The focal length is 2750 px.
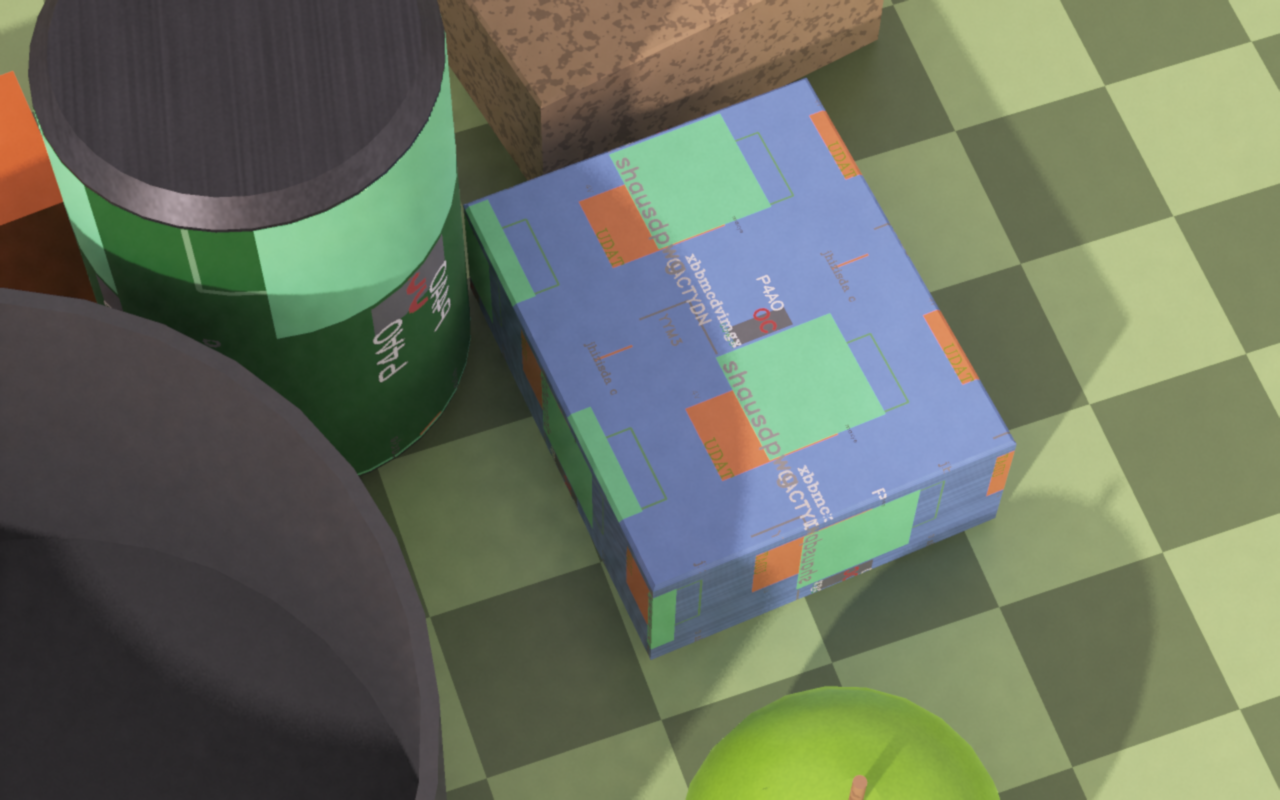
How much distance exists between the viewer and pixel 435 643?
21.67 inches

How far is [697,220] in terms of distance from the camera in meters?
0.56

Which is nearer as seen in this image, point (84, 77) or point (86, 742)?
point (84, 77)

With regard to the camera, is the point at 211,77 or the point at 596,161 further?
the point at 596,161

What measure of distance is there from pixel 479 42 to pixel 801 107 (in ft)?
0.23

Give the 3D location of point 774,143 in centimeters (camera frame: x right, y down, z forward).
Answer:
(2.8, -5.3, 56.5)

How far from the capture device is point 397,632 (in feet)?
1.55

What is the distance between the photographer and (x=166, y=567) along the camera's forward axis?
55.3 centimetres

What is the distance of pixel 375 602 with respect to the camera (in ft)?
1.59

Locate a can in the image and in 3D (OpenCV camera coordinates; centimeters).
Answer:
[271,193], at (-6.3, -3.5, 47.0)

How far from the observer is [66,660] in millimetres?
544

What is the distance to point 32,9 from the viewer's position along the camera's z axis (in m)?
0.62

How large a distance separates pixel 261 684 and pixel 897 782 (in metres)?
0.14

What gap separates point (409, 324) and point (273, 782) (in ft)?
0.30

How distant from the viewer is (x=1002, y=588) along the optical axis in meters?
0.56

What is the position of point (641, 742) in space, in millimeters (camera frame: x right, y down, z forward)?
(0, 67, 541)

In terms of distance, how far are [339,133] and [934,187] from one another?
0.17 m

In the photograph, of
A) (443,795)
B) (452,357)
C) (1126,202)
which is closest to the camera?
(443,795)
